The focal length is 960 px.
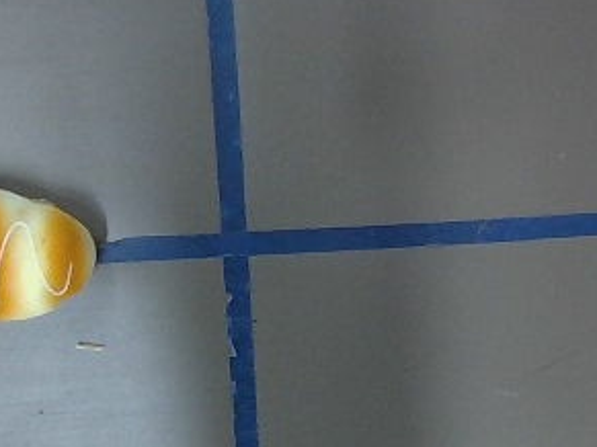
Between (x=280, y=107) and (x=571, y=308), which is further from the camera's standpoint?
(x=571, y=308)

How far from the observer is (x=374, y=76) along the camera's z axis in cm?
35.0

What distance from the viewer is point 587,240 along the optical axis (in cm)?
36.8

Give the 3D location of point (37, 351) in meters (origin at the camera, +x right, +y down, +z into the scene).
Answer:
(-0.094, 0.047, 0.366)

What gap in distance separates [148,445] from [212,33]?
157 mm

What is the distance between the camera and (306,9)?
13.52 inches

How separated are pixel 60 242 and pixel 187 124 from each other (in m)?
0.060

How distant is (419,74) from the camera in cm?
35.0

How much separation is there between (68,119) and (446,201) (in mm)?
138

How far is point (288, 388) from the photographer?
0.375 metres

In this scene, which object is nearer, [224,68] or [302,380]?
[224,68]

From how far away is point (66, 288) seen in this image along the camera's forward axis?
1.117 ft

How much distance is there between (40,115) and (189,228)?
0.063 m

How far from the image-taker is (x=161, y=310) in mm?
365

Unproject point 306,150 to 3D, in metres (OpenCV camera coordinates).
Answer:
(0.003, -0.027, 0.355)

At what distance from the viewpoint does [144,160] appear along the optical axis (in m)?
0.353

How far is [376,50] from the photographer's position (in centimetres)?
34.8

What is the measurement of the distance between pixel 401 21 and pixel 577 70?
7.0 centimetres

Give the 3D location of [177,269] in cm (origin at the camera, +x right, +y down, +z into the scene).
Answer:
(-4.4, 1.7, 36.2)

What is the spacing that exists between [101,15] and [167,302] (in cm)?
10.4
